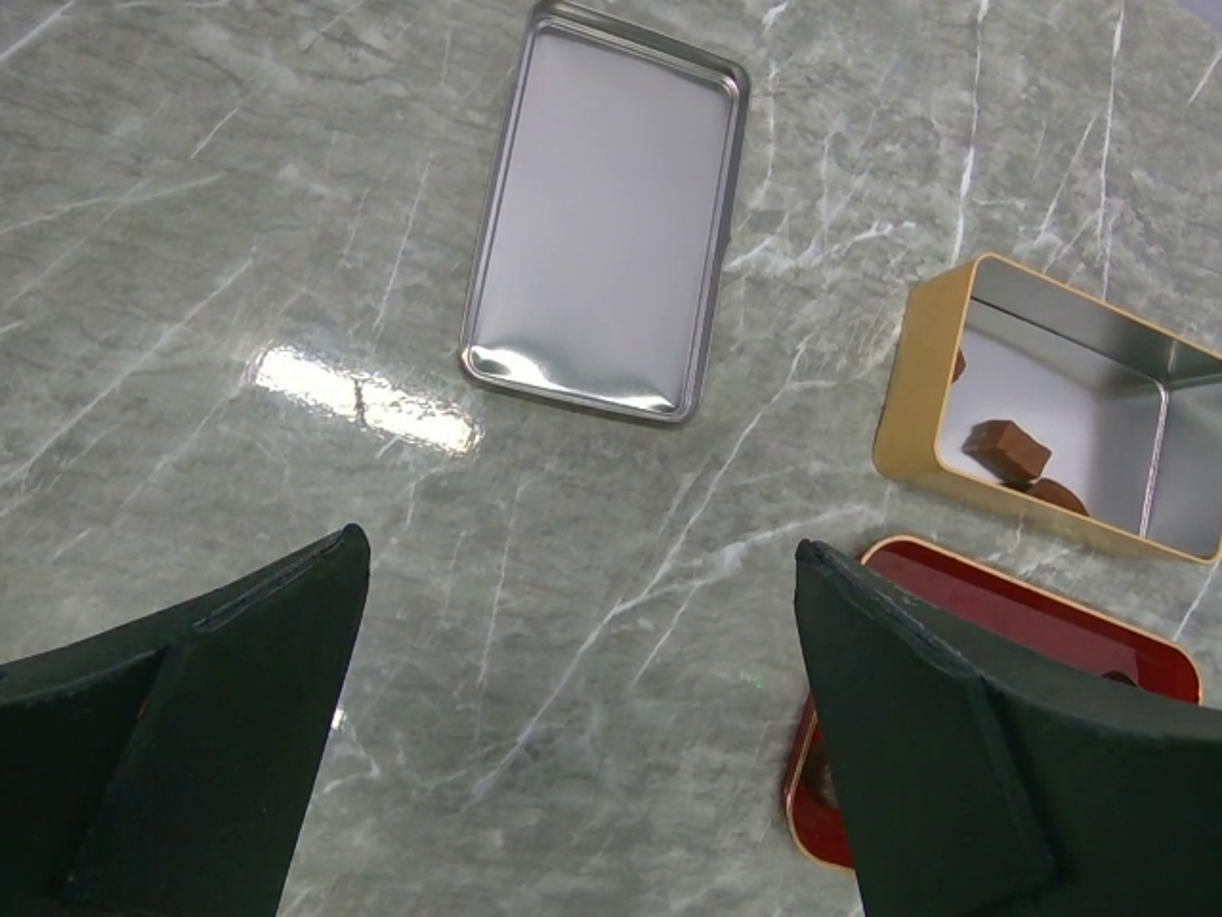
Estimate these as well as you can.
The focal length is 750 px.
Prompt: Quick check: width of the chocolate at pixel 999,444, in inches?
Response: Approx. 1.1 in

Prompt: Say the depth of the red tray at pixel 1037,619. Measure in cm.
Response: Approx. 42.2 cm

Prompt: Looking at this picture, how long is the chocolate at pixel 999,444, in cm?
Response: Approx. 4.2 cm

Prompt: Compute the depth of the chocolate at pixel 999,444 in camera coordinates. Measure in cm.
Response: Approx. 40.4 cm

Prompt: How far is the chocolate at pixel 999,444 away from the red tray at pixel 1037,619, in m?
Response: Approx. 0.106 m

